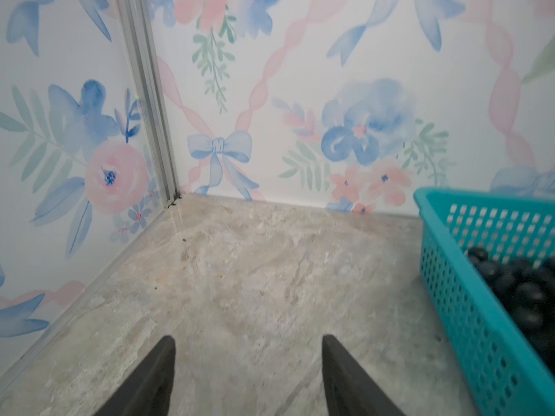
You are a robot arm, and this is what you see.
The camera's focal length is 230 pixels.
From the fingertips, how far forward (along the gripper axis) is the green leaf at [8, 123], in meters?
0.225 meters
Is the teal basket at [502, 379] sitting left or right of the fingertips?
Right
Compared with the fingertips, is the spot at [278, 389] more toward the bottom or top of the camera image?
Bottom
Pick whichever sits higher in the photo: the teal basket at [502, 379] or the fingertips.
The fingertips
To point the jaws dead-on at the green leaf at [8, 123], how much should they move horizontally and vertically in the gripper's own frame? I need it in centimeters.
28.2 centimeters left, 5.2 centimeters up
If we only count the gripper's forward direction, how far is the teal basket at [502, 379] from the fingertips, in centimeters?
3.4 centimeters
